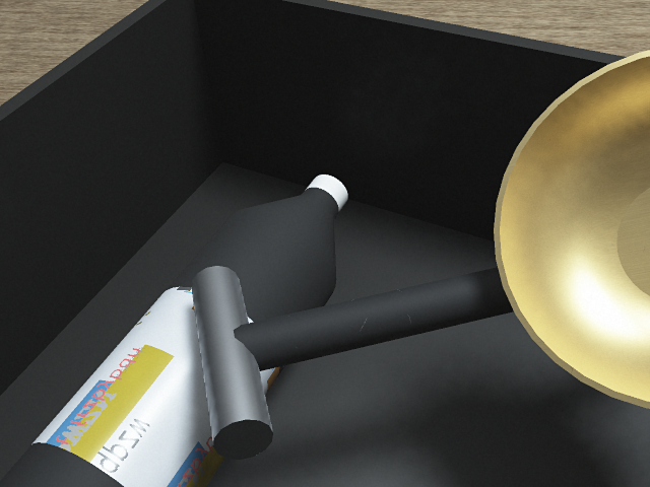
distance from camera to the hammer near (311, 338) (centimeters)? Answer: Seen from the camera, the hammer near (311, 338) lies at a depth of 36.1 cm.
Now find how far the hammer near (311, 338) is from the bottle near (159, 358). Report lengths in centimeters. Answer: The bottle near (159, 358) and the hammer near (311, 338) are 8.8 cm apart.
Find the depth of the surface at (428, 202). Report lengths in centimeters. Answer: The z-distance from the camera to the surface at (428, 202) is 57.2 cm.
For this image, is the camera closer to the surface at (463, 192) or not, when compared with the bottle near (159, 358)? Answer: Nope
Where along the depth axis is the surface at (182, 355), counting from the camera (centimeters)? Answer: Measured from the camera, the surface at (182, 355) is 39.3 cm away.
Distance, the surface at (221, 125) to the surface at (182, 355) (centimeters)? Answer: The straight-line distance between the surface at (221, 125) and the surface at (182, 355) is 28.2 cm.
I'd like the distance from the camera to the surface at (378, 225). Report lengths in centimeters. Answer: The distance from the camera to the surface at (378, 225) comes out to 58.6 cm.
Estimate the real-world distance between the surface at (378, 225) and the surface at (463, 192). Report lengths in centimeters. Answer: Between the surface at (378, 225) and the surface at (463, 192), the distance is 7.6 cm.
